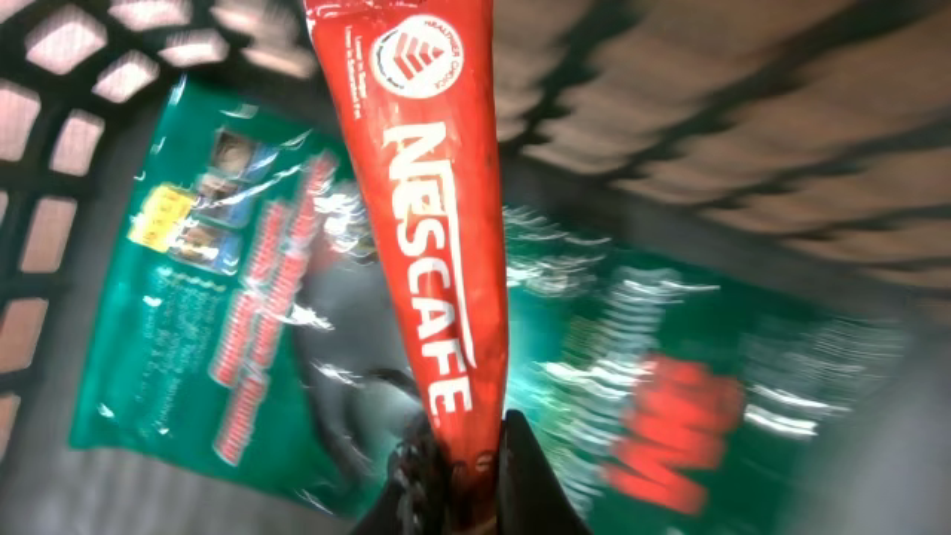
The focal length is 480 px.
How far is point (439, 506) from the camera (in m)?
0.063
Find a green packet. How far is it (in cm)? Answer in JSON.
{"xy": [193, 396], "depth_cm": 17.8}
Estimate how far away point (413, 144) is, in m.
0.066
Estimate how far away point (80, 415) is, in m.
0.176
